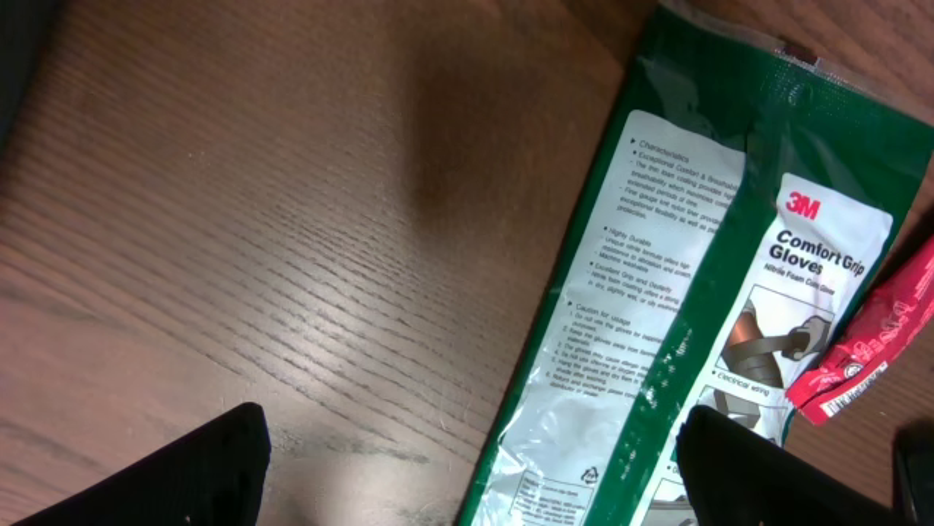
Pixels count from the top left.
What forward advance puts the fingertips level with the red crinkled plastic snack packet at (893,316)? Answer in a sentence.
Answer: The gripper's remaining advance to be level with the red crinkled plastic snack packet at (893,316) is 3.9 in.
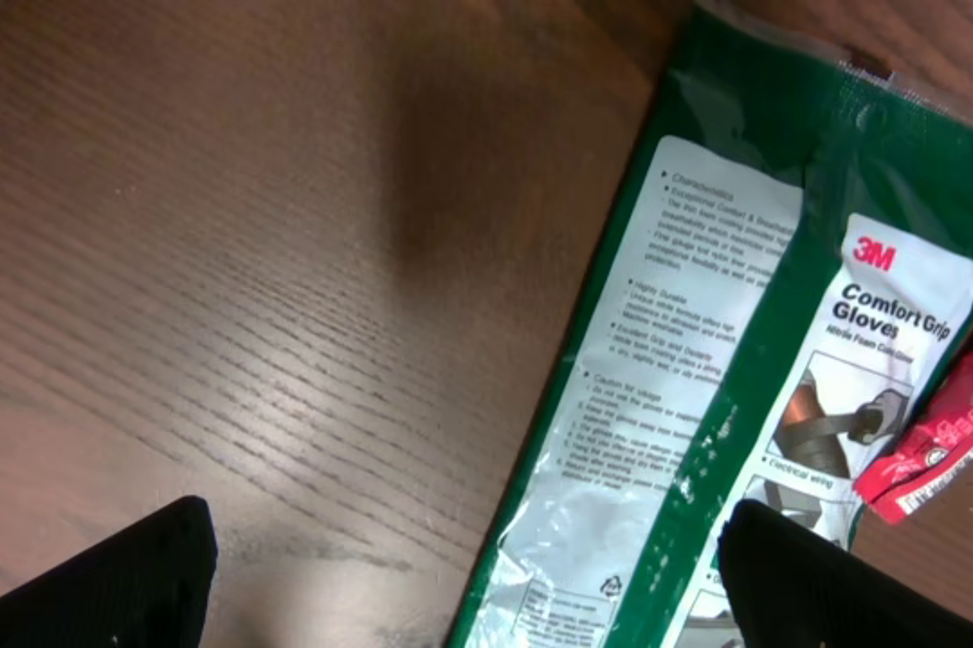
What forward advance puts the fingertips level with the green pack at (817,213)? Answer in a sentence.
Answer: The gripper's remaining advance to be level with the green pack at (817,213) is 4.5 in.
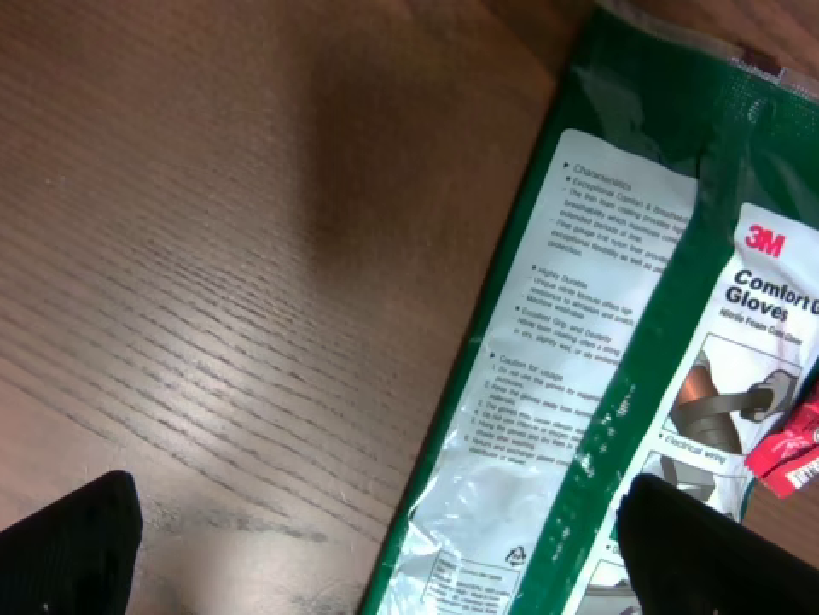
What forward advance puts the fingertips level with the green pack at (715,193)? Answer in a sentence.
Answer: The gripper's remaining advance to be level with the green pack at (715,193) is 4.6 in.
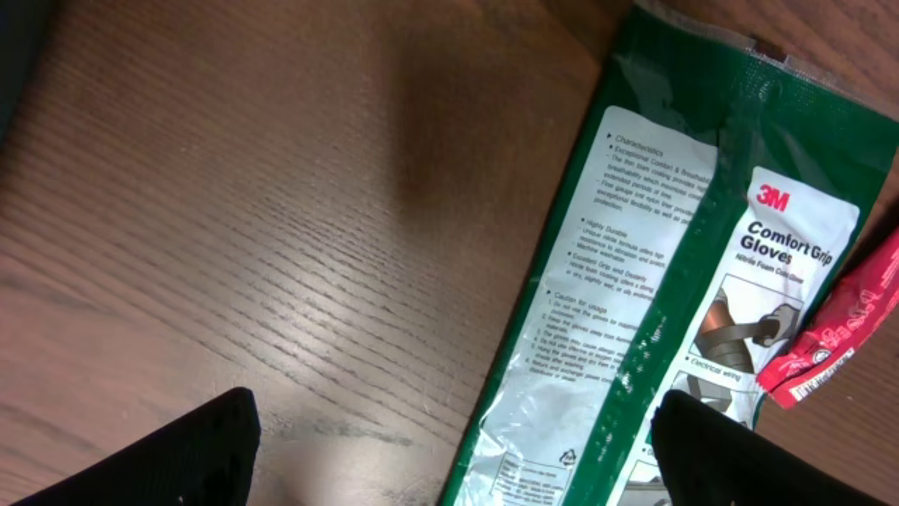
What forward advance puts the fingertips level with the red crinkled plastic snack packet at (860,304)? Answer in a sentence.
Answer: The gripper's remaining advance to be level with the red crinkled plastic snack packet at (860,304) is 4.0 in.
